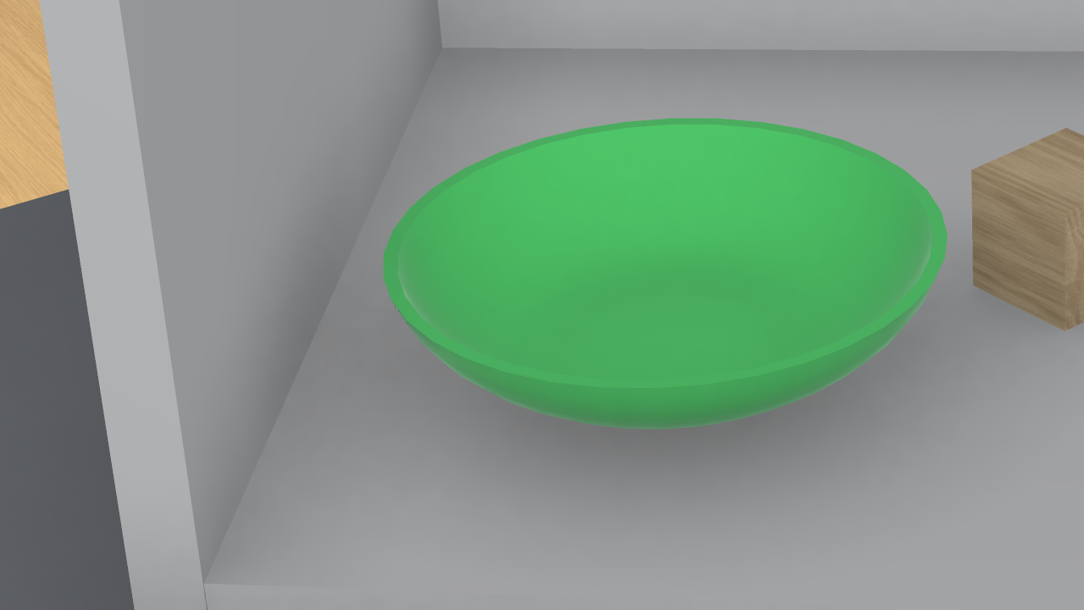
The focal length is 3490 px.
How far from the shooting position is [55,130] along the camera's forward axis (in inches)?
112.20

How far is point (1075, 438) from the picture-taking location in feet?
2.24

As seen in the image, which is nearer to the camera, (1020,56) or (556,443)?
(556,443)

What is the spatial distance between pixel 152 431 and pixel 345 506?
0.05 m

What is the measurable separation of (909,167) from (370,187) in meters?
0.12

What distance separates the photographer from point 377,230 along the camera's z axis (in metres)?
0.78

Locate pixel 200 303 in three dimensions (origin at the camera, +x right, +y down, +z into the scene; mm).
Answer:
(-64, 0, 654)

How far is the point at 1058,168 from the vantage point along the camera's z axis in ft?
2.37

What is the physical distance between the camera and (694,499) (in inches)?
26.51

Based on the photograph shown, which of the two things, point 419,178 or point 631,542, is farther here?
point 419,178

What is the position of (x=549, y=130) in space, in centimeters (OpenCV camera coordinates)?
(0.2, -4.1, 81.8)

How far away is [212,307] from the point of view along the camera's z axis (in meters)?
0.66

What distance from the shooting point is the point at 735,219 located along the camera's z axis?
0.75 metres

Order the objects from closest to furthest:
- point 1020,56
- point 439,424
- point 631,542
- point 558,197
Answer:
1. point 631,542
2. point 439,424
3. point 558,197
4. point 1020,56

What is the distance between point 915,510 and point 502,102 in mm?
207

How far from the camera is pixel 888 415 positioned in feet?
2.28

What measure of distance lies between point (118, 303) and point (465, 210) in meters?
0.13
